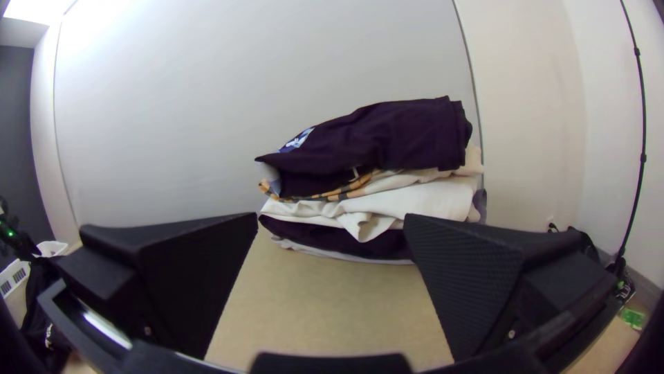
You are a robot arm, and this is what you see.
how about the point at (418, 222), is it farther than 0.04 meters from the camera
Reply YES or NO.

YES

distance from camera to the point at (420, 44)? Give it in m. Number only.

0.642

The point at (270, 42) farther than the point at (411, 276) by? Give it in m. Number only.

0.344

Which is the far one, the point at (369, 50) or the point at (261, 301)?

point at (369, 50)

How far does the point at (377, 18) lie from the point of view of this shot? Give it in m. Number only.

0.619

The point at (261, 301) from the point at (418, 222), distance? Give it in m. Number only.

0.269

